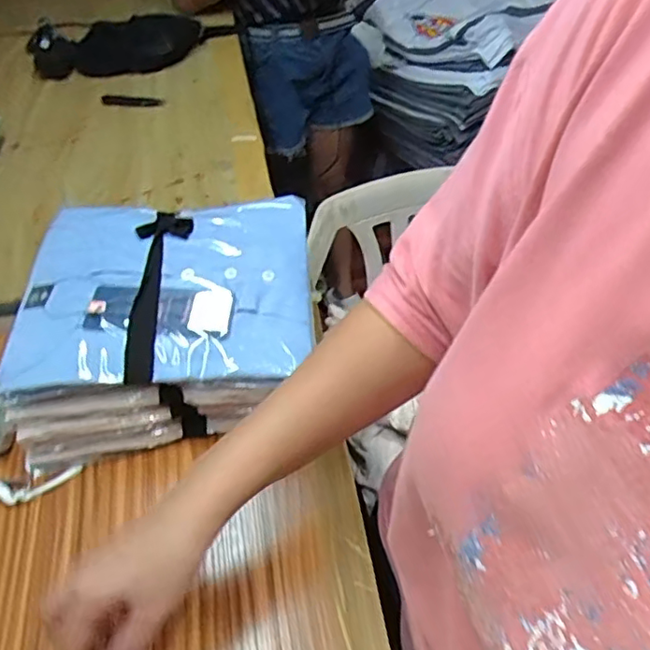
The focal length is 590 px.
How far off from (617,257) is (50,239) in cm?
51.2

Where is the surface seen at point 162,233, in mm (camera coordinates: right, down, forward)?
(-149, -84, 541)

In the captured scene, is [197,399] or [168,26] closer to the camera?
[197,399]

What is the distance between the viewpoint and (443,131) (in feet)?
4.90

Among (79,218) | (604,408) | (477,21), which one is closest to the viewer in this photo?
(604,408)

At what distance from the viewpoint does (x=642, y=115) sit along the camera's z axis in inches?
7.05

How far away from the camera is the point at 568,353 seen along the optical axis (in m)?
0.20

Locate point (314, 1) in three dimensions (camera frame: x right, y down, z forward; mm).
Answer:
(-22, -699, 1256)

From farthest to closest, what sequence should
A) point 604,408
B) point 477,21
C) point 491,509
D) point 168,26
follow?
point 477,21 > point 168,26 > point 491,509 > point 604,408

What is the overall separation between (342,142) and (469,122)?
1.052 ft

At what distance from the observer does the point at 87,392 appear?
18.52 inches

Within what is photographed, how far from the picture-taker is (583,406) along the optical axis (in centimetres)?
19.5

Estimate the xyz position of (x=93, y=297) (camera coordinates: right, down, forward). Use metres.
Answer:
(-0.197, -0.023, 0.503)

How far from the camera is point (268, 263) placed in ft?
1.71

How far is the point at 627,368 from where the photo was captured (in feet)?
0.60

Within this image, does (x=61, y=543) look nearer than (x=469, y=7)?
Yes

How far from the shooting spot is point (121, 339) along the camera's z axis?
1.561 feet

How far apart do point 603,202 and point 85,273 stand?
0.45 m

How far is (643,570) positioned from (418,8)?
1778 millimetres

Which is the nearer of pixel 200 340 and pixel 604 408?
pixel 604 408

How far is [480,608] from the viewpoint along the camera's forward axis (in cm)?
23.0

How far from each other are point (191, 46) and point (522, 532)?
3.555 feet

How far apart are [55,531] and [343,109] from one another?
3.954ft
